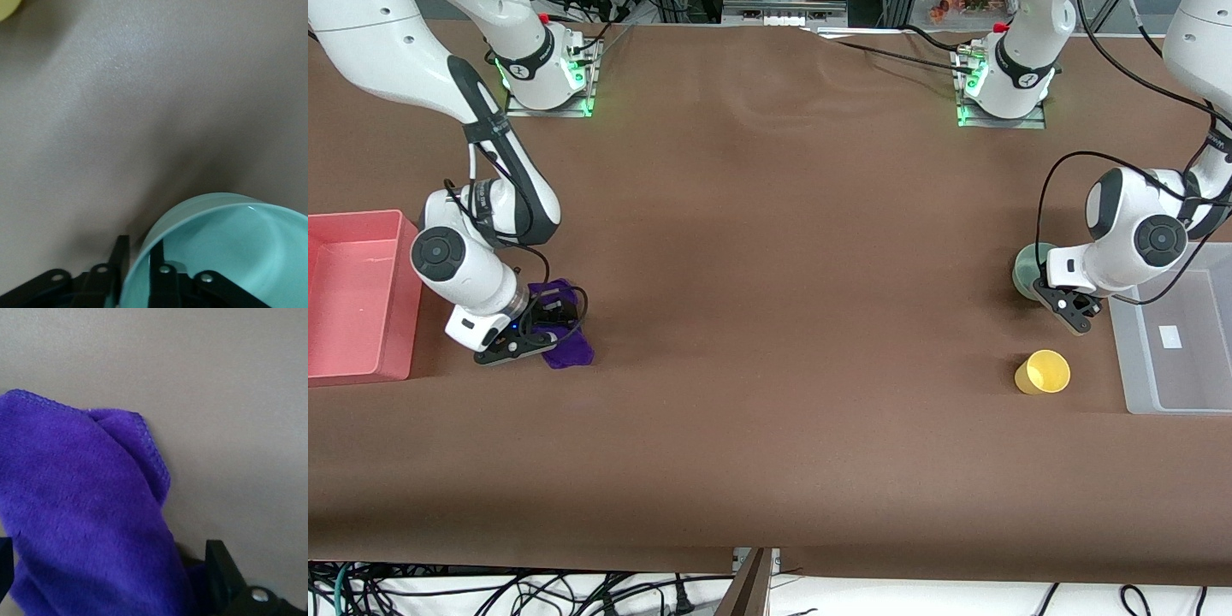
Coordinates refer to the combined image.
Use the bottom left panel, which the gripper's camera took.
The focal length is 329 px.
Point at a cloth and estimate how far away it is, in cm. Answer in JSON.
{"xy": [80, 493], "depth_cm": 14.5}
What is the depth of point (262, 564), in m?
0.19
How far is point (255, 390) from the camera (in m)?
0.18
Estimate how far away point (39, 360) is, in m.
0.18
